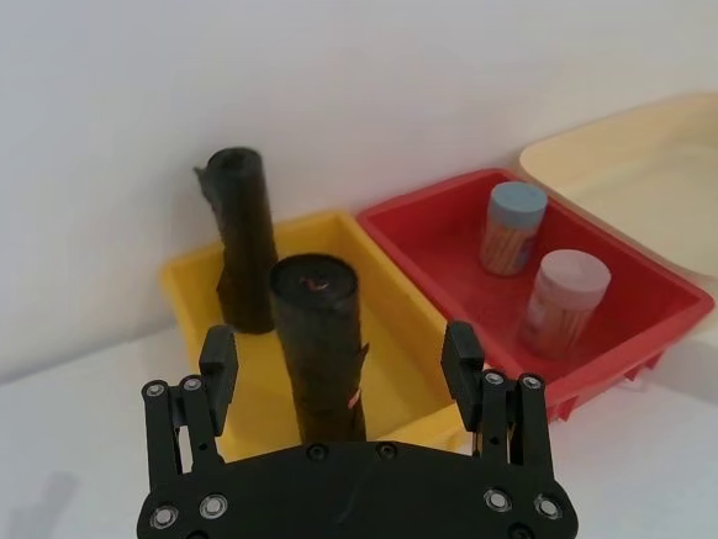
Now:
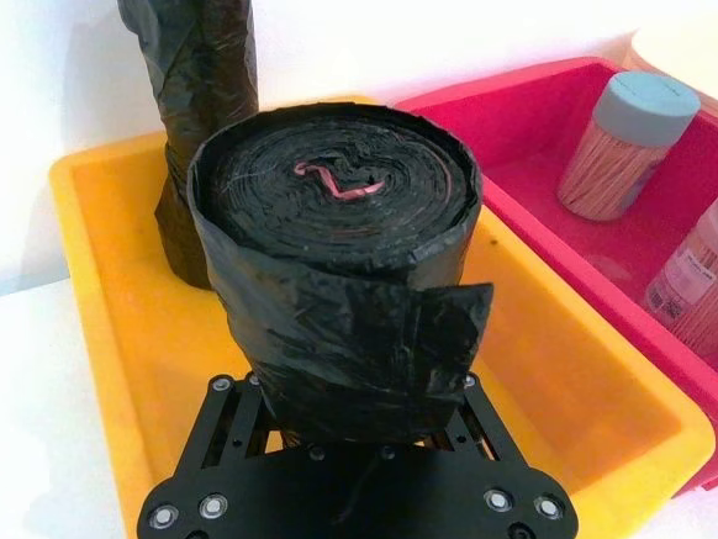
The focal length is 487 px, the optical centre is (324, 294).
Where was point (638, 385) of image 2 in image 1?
hidden
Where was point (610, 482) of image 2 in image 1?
[443, 411]
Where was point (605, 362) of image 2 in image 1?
hidden
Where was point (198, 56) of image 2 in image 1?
[242, 214]
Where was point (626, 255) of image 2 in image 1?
[520, 298]
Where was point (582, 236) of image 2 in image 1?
[493, 286]
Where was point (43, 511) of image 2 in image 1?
hidden
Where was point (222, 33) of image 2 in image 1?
[254, 203]
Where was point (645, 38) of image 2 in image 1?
[532, 151]
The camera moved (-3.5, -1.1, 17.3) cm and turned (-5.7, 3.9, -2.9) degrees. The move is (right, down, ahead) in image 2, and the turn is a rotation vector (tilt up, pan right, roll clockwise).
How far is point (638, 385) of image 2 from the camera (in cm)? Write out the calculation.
Match in image 1: hidden, so can't triangulate
Depth by eye ≈ 16.6 cm
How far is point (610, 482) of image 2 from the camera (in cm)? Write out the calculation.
Match in image 1: (443, 411)
Lens distortion: small
With the camera's turn undone = (443, 411) rotated by (5.7, -3.9, 2.9) degrees = (402, 364)
Shift in x = 402 - 610 = -208 px
Pixels from centre = 402 - 324 = 78 px
Depth = (focal length · move right - pixels from centre · move ahead) / shift = (487 · (-3.5) - 78 · 17.3) / (-208) = (-1704.5 - 1349.4) / (-208) = -3053.9 / (-208) = 14.7 cm
